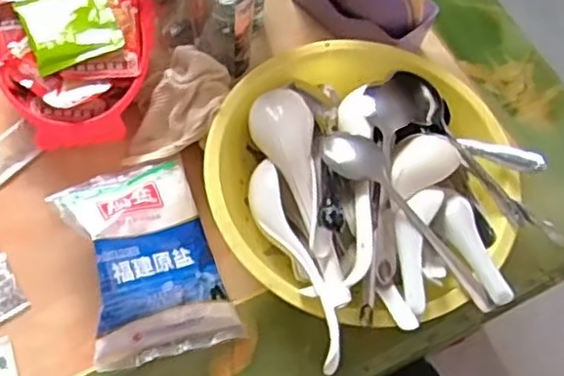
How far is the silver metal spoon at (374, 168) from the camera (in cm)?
55.0
